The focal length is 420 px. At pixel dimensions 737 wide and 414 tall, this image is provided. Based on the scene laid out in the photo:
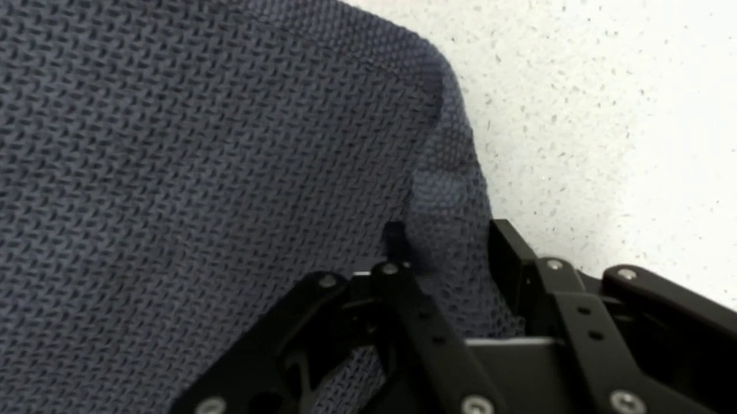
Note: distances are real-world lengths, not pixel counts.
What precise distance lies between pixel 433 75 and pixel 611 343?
4.37 inches

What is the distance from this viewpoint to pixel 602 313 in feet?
0.316

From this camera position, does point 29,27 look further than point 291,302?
Yes

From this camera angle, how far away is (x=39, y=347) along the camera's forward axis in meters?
0.146

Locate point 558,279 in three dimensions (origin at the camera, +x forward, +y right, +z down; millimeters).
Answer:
(116, 51, 21)

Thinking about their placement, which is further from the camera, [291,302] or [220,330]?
[220,330]

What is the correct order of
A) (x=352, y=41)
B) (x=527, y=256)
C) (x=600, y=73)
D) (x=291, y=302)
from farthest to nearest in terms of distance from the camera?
(x=600, y=73) > (x=352, y=41) > (x=527, y=256) > (x=291, y=302)

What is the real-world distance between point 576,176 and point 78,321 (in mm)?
209

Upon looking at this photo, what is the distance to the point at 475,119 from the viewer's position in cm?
17.7

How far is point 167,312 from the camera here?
0.157 m

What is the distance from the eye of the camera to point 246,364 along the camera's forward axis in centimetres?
8.9

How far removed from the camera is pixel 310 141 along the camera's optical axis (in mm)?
160

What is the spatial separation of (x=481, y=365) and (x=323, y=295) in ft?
0.159

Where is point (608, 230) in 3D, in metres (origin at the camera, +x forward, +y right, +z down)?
(0.204, 0.115, 0.014)

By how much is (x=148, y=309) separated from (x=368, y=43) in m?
0.128

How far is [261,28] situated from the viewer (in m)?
0.149

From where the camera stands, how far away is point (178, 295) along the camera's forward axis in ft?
0.515

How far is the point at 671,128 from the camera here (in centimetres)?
20.1

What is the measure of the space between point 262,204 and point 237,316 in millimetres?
45

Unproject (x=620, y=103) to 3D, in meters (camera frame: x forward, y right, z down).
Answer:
(0.192, 0.113, -0.045)

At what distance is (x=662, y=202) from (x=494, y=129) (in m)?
0.101

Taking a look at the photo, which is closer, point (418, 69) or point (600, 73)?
point (418, 69)

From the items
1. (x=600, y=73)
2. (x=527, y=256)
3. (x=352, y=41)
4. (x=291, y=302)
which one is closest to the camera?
(x=291, y=302)
